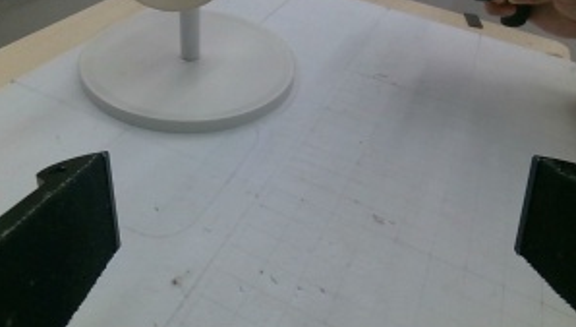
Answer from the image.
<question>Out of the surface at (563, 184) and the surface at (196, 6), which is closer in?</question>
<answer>the surface at (563, 184)</answer>
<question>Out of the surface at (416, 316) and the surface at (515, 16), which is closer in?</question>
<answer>the surface at (416, 316)</answer>
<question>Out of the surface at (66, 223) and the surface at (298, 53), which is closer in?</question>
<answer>the surface at (66, 223)</answer>
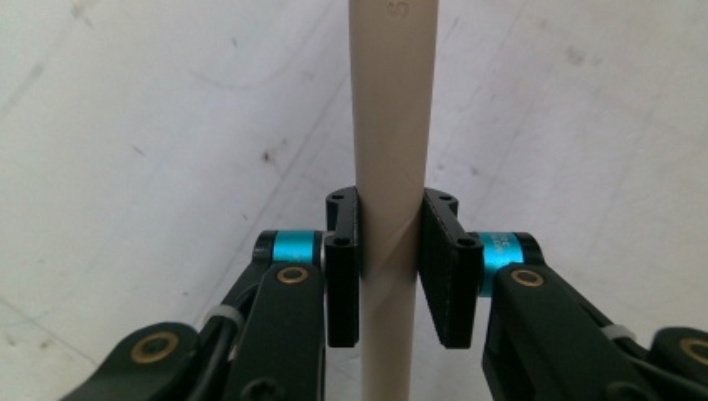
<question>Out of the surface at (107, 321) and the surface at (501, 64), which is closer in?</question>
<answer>the surface at (107, 321)</answer>
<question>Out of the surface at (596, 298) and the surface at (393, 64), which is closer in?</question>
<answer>the surface at (393, 64)</answer>
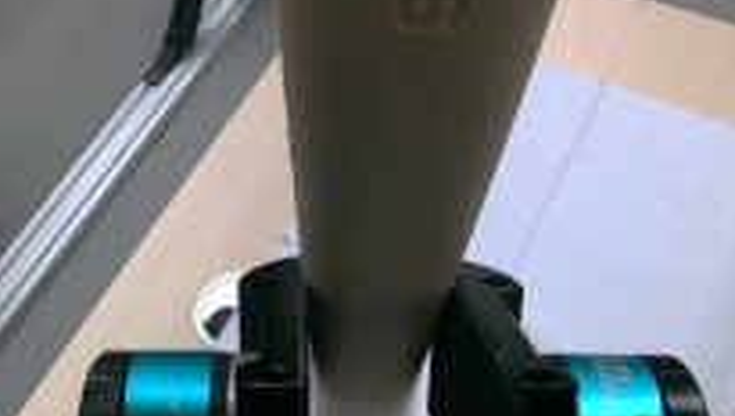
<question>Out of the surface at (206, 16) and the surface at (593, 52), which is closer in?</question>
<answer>the surface at (593, 52)</answer>
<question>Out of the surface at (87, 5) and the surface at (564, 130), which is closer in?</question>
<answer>the surface at (564, 130)</answer>
